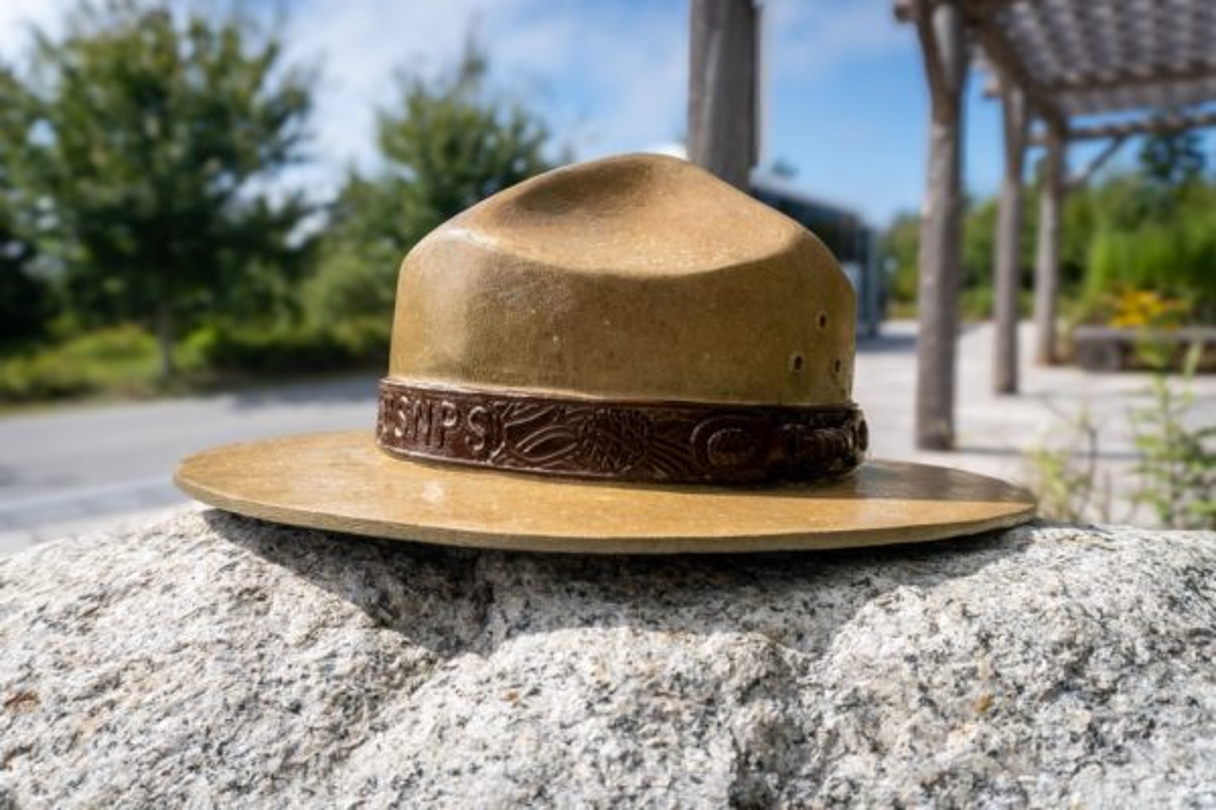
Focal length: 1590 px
Q: From this vantage point, how far off is the wide-brim felt hat seen at (613, 387) in cm? Round it.
A: 68
Q: In this picture, how far from the camera is the embossed leather band seen at (621, 436) in cm? Round it.
A: 67
Q: Depth estimate for the hat crown seen at (625, 294), please. I need it in cm. Round it.
A: 67
Q: How far would I have to move to get from the surface at (497, 389) to the hat crown seen at (625, 294) in a straight line in cm? Round it.
A: 7
Q: how far apart the hat brim seen at (588, 505) and the embossed leather band seen at (621, 436)
I need it in cm. Round it.
A: 4
Q: Report the depth value at the hat brim seen at (588, 505). I need it in cm. Round it.
A: 64
Q: What's the depth of the surface at (461, 454) in this frame in cm? Round it.
A: 70
Q: what's the real distance the wide-brim felt hat seen at (613, 387) to the surface at (817, 614)
I need it in cm. Round it.
A: 13
